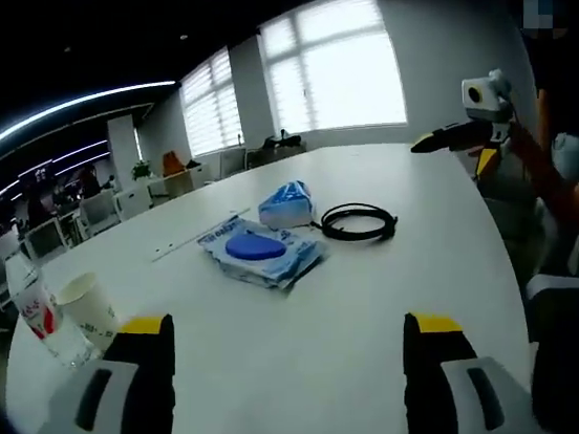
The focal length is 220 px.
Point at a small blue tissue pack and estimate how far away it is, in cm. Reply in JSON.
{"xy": [287, 209], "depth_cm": 42.8}
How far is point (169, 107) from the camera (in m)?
4.16
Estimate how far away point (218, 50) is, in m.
2.98
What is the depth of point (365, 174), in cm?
73.9
